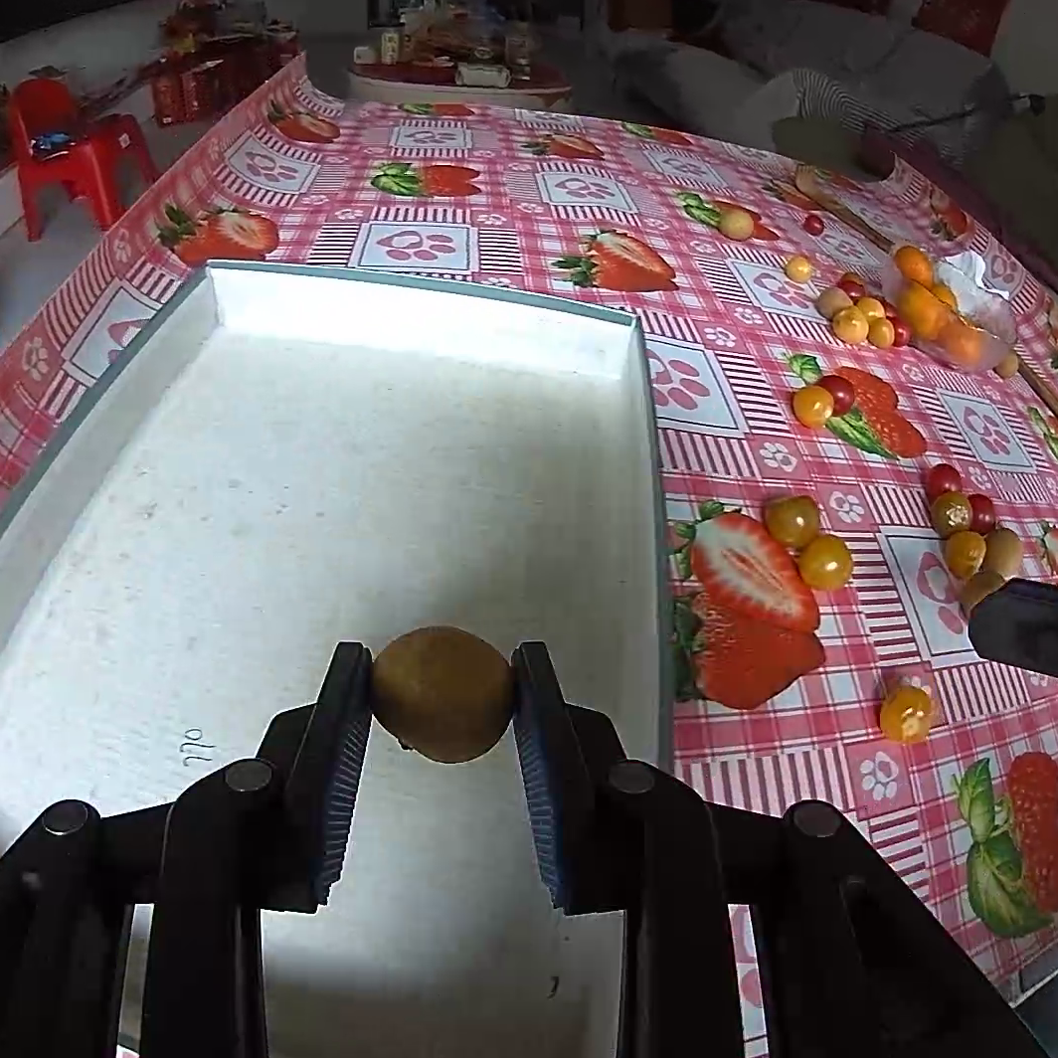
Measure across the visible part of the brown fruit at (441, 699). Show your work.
Actual size ≈ 2.7 cm
Edges: (437, 762), (447, 625)
Size in pixels = √((447 - 437)² + (762 - 625)²) = 137 px
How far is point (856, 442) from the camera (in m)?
0.263
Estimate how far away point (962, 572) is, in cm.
20.4
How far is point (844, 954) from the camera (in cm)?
4.1
